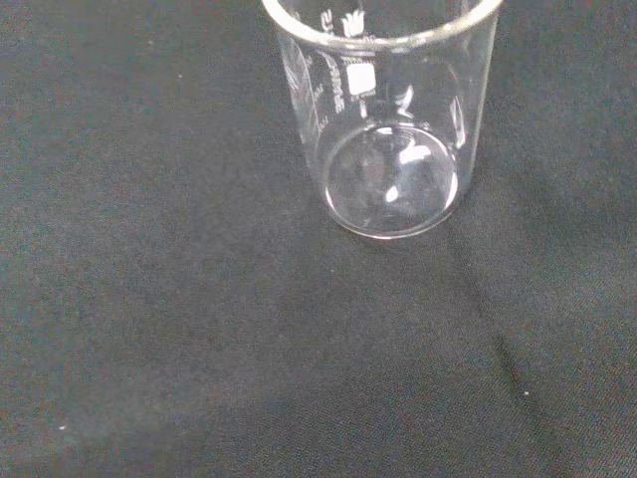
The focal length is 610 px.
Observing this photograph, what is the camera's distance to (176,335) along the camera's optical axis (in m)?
0.251

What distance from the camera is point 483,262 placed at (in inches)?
9.80

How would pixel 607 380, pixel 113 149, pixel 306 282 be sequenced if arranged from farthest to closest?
pixel 113 149, pixel 306 282, pixel 607 380

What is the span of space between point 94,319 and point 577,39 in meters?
0.264

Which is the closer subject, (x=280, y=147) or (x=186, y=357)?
(x=186, y=357)

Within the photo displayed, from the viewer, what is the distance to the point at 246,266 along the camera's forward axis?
264mm

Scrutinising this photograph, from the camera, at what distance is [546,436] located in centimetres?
21.1

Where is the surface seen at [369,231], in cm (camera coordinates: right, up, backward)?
(2.1, 0.4, -25.8)

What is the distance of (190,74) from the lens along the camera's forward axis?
33.2cm

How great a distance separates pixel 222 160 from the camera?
0.974 feet

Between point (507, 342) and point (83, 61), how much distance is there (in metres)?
0.276

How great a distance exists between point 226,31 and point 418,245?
0.177 meters

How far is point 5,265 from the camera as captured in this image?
28.1cm

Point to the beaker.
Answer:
(383, 119)

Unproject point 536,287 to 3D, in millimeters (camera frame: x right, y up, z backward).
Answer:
(85, -19, -240)

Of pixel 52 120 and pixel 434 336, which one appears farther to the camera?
pixel 52 120

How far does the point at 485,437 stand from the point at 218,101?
0.208m

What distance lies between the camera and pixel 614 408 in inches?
8.37
